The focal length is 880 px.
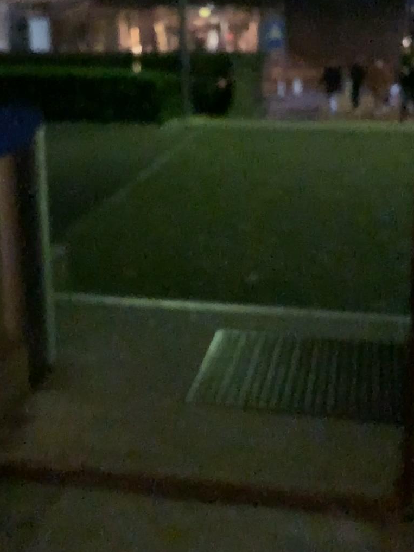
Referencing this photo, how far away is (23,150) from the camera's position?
328 cm

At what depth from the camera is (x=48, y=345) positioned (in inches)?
145

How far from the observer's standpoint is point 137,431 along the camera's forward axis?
10.1ft

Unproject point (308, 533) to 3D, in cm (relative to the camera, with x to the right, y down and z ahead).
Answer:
(28, 71, 253)

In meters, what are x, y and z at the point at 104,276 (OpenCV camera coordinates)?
(-0.54, 0.00, 4.62)

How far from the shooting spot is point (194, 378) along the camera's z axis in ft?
11.4

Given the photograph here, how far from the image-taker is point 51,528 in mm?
2551

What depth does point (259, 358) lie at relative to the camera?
3617 millimetres

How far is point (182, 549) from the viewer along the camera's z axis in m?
2.47

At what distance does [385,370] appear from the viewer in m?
3.50

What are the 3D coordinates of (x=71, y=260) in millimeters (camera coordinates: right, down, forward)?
(-738, -85, 4825)

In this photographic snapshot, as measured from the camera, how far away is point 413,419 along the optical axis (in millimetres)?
2501
